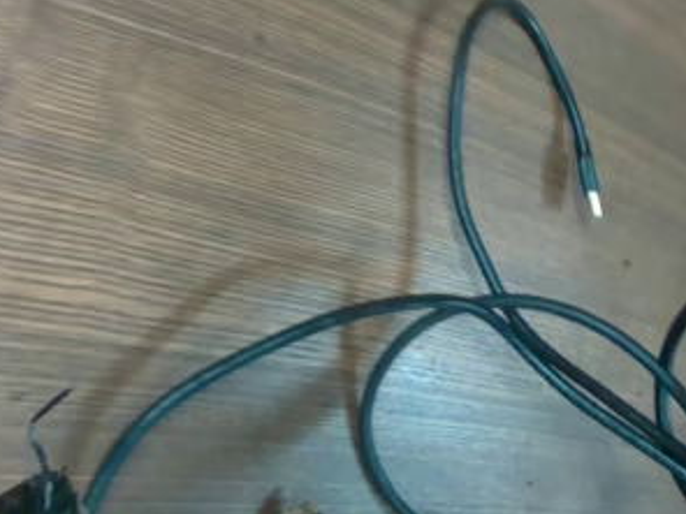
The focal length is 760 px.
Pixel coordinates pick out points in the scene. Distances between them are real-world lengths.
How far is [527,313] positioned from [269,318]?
14.0 cm

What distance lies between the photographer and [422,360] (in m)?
0.331

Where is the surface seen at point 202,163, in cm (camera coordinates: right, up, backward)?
(-4.9, 3.3, -27.2)

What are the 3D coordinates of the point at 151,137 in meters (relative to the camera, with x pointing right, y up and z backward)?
(-0.065, 0.041, -0.261)

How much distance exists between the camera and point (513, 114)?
1.159 ft

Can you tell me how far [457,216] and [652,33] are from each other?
7.05 inches

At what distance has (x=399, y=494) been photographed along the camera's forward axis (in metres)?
0.327

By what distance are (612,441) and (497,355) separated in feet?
0.352

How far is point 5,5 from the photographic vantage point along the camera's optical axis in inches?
9.27

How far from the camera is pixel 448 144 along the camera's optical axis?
332mm

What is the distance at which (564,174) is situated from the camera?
14.75 inches

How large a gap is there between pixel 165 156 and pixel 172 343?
0.066 meters

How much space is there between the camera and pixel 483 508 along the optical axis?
35.4 centimetres

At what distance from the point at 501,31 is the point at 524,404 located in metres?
0.180

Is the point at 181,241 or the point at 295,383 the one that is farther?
the point at 295,383

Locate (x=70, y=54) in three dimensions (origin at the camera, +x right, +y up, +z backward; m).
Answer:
(-0.087, 0.065, -0.246)

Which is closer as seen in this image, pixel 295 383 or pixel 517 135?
pixel 295 383

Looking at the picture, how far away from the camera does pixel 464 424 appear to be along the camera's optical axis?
34.5 cm

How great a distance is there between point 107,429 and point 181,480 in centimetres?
3.4

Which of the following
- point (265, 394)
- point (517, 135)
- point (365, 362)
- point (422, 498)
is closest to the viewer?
point (265, 394)

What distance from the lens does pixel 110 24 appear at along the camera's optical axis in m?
0.253

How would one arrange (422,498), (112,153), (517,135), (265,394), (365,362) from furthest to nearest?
(517,135), (422,498), (365,362), (265,394), (112,153)
